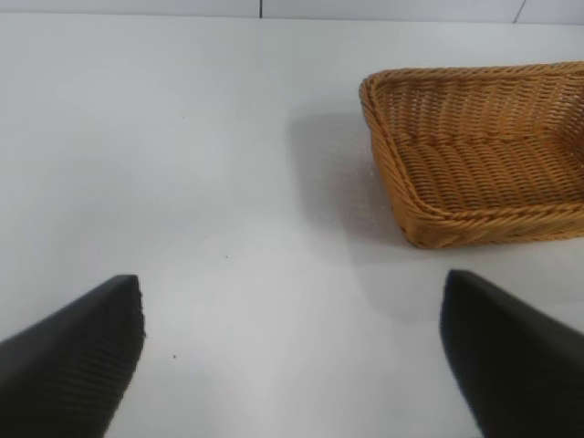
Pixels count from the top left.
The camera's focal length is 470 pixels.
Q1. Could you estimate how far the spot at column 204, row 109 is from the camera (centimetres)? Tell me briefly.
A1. About 54.9 cm from the camera.

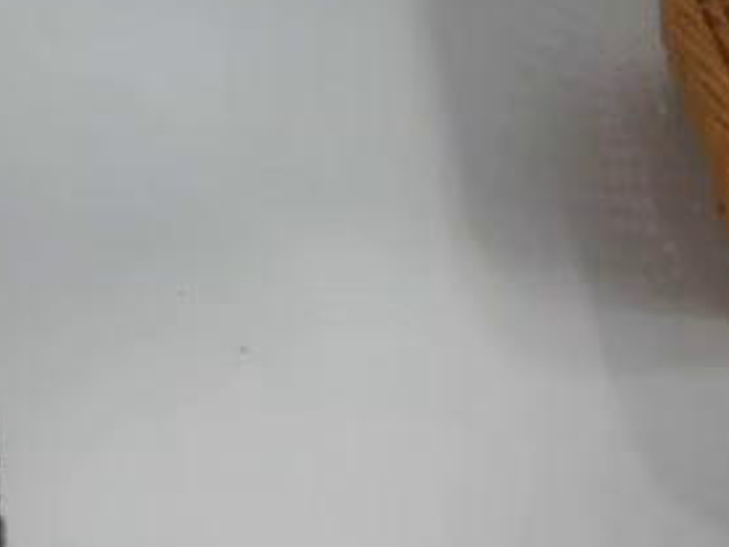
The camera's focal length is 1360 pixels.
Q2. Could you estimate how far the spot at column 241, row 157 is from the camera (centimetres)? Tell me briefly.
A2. About 48.0 cm from the camera.

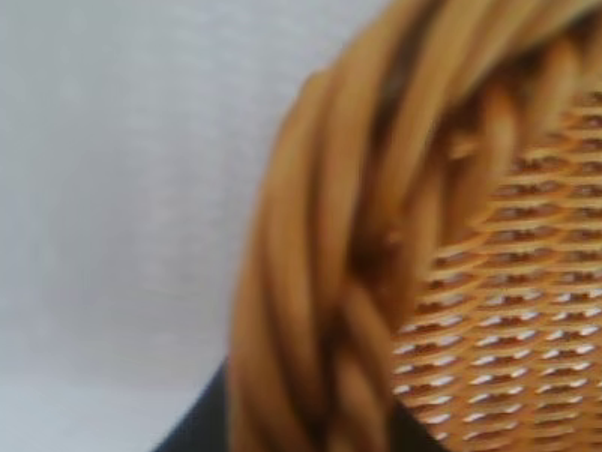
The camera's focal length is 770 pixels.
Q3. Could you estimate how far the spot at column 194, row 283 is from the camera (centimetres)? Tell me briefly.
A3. About 21.8 cm from the camera.

